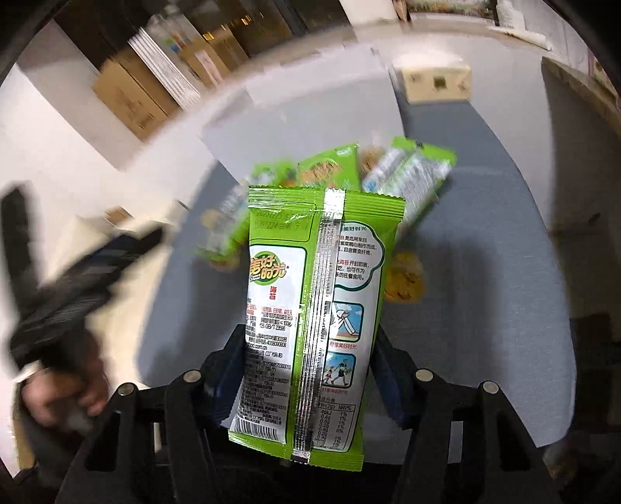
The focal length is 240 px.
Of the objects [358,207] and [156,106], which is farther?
[156,106]

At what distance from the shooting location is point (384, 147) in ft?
0.940

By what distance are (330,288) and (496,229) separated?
0.209 meters

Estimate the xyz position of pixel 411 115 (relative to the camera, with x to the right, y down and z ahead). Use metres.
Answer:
(0.176, -0.256, 0.311)

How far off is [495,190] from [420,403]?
26.3cm

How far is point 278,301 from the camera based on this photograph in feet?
0.321

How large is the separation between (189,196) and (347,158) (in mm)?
776

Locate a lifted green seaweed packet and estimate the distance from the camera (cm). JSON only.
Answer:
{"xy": [310, 318], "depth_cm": 9.4}

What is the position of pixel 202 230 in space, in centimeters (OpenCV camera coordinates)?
(-18.0, -6.5, 38.2)

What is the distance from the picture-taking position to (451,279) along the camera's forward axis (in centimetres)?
18.7

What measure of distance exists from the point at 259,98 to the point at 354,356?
531 millimetres

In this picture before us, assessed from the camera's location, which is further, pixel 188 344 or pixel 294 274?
pixel 188 344

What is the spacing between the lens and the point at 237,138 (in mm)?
308

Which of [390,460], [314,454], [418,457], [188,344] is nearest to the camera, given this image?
[418,457]

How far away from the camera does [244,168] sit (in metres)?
0.367

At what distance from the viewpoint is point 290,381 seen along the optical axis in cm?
9.3

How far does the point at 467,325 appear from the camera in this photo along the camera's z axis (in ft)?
0.539

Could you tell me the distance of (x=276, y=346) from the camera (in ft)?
0.314
